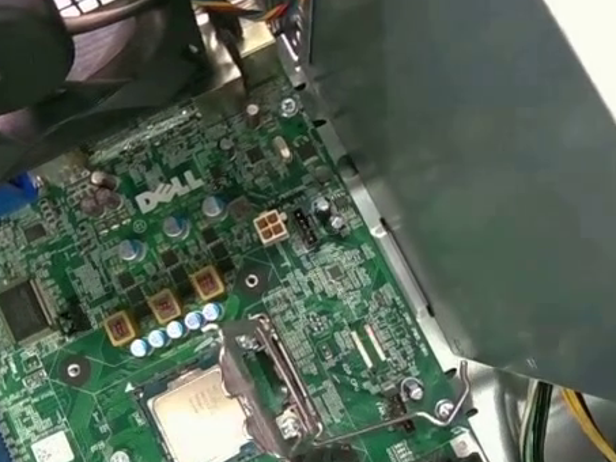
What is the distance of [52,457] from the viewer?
7.62 inches

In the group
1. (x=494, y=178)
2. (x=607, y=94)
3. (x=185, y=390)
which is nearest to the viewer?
(x=607, y=94)

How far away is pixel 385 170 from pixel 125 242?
9.8 centimetres

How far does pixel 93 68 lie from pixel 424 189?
100 millimetres

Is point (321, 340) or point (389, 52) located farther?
point (321, 340)

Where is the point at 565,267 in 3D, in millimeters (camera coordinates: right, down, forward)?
(48, 7, 101)

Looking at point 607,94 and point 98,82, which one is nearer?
point 607,94

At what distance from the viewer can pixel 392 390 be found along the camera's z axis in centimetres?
19.9

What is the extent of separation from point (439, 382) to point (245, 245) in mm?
91

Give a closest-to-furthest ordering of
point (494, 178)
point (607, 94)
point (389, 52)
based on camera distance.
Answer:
point (607, 94) → point (494, 178) → point (389, 52)

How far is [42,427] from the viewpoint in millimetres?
195

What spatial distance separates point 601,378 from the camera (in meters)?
0.107

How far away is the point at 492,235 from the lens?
0.125 metres

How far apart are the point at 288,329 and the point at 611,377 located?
4.74 inches

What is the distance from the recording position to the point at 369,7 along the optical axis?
0.429ft

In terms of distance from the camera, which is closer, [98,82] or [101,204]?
[98,82]

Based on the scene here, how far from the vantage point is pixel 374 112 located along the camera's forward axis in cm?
16.5

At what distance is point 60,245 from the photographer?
205 millimetres

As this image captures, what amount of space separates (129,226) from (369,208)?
0.095 metres

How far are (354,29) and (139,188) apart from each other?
0.107m

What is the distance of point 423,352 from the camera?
0.669 ft

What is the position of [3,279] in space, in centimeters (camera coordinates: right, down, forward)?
(-11.7, 1.9, 20.3)

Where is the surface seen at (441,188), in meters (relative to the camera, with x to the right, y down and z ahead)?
(0.035, -0.011, 0.142)
